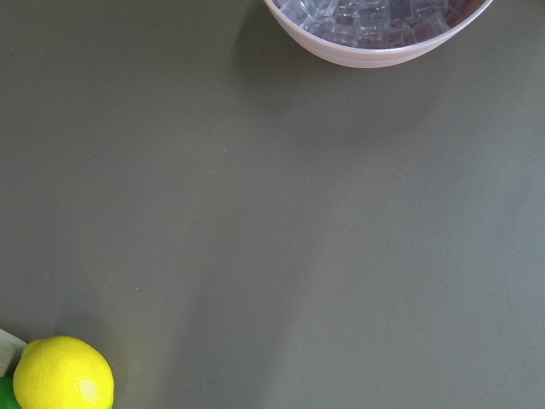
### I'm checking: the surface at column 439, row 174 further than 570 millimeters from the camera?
nope

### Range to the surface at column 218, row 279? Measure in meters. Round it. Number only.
0.38

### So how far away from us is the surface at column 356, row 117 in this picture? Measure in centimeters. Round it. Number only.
38

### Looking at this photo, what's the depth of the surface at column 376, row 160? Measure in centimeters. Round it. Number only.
37

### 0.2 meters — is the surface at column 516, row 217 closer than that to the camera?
nope

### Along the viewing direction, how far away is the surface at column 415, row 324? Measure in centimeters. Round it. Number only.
35

